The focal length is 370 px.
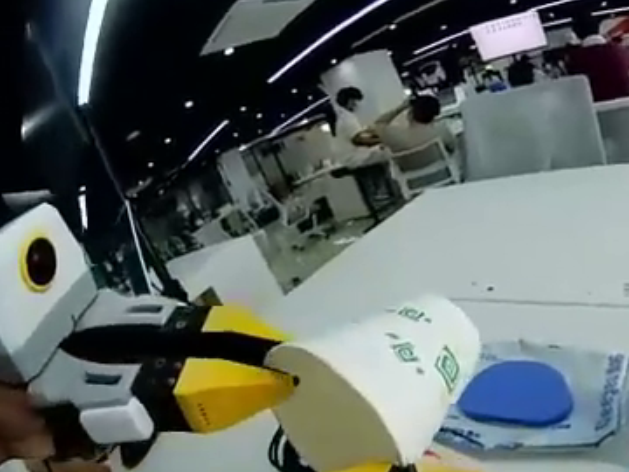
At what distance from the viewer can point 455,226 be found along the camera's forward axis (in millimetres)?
799

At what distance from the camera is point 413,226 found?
94.4 cm

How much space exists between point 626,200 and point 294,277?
3245 mm

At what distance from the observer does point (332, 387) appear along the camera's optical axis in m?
0.12

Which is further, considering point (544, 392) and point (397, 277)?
point (397, 277)

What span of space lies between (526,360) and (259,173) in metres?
6.18

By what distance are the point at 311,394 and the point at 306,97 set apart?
632.8 cm

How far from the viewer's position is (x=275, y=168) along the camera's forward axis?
6.33m

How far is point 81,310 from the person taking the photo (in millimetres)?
178

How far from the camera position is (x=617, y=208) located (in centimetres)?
51.5

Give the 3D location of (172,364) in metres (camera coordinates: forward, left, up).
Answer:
(0.143, 0.063, -0.051)

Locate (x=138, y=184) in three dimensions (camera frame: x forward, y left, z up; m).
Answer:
(5.715, 2.965, 0.949)

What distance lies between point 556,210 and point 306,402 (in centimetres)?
69.4

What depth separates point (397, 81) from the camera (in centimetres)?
543.5

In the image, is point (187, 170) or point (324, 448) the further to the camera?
point (187, 170)

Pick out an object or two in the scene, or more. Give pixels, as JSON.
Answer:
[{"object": "cup", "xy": [378, 381]}]

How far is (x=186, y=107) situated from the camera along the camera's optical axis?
16.490 feet

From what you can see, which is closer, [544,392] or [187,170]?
[544,392]
